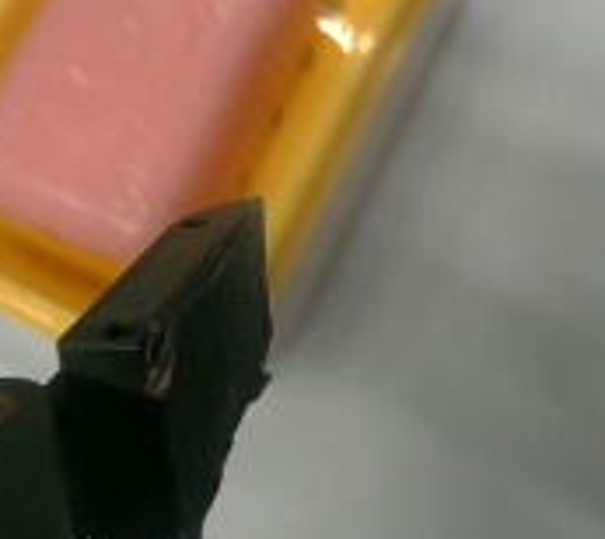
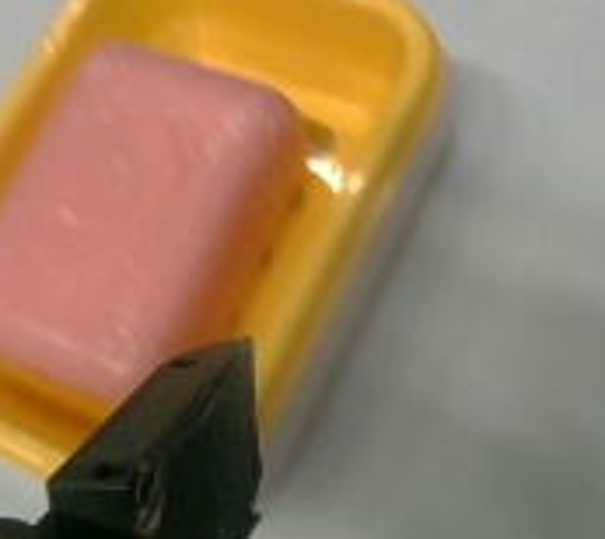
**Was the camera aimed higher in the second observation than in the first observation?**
Yes

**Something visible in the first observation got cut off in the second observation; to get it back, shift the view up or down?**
Down

